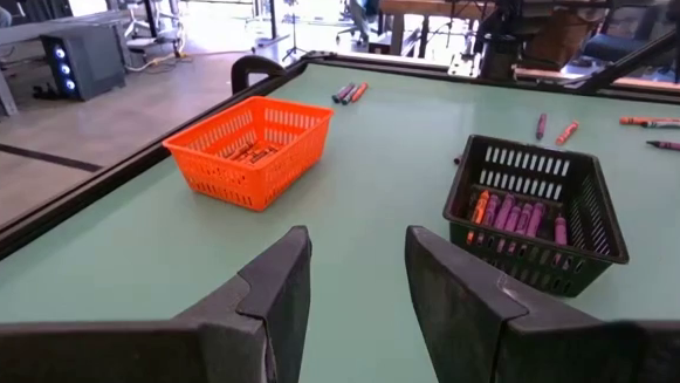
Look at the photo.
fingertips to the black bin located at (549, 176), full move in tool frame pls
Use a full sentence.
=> The gripper should go 215 millimeters right, 71 millimeters down and 258 millimeters forward.
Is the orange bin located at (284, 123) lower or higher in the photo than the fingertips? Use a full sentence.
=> The orange bin located at (284, 123) is higher in the photo.
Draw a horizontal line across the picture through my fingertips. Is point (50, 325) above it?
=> No.
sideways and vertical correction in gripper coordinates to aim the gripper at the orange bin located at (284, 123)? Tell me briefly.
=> Move the gripper 59 millimeters left and 42 millimeters down.
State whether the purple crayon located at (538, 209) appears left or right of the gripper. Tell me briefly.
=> The answer is right.
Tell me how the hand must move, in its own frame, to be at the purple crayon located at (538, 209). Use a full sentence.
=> The gripper should go 199 millimeters right, 98 millimeters down and 238 millimeters forward.
